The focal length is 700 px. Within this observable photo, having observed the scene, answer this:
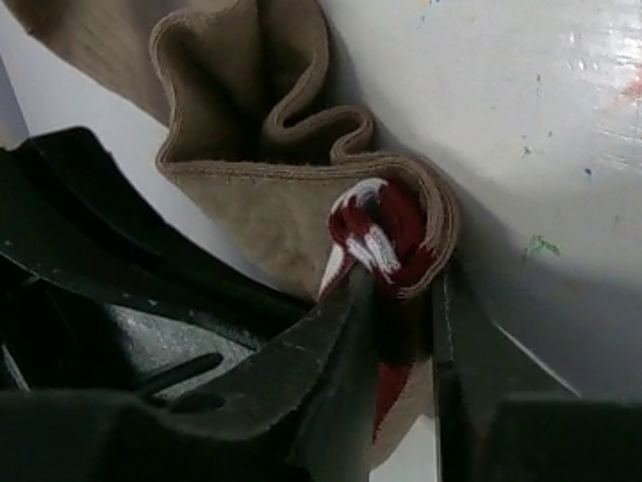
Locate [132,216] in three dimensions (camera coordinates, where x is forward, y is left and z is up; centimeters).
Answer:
(21.0, 5.3, 0.7)

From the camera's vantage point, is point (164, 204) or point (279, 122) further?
point (164, 204)

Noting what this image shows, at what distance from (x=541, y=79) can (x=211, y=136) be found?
0.089 metres

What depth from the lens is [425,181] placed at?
0.138 meters

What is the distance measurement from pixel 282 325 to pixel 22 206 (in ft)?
0.251

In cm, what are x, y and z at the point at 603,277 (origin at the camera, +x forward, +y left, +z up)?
(11.2, -4.7, -0.6)

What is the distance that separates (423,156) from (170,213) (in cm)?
21.2

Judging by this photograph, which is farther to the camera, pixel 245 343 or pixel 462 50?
pixel 245 343

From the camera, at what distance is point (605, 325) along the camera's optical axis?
0.116 m

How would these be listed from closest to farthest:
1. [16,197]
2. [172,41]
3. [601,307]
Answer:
1. [601,307]
2. [172,41]
3. [16,197]

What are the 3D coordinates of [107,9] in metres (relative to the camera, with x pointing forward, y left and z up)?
(0.217, 0.063, 0.070)

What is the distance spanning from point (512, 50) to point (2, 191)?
0.144 meters

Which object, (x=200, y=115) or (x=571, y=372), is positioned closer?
(x=571, y=372)

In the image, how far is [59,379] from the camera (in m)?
0.199

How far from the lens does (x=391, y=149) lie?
0.498ft

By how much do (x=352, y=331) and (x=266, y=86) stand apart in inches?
3.47

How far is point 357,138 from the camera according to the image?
0.151 meters

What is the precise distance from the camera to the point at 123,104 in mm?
334

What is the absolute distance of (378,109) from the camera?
15.0cm

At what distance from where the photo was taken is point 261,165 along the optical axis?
0.160 meters

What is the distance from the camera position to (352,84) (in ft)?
0.511

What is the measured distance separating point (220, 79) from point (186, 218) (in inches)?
6.20

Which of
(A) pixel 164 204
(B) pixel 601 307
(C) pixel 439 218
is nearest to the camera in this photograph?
(B) pixel 601 307
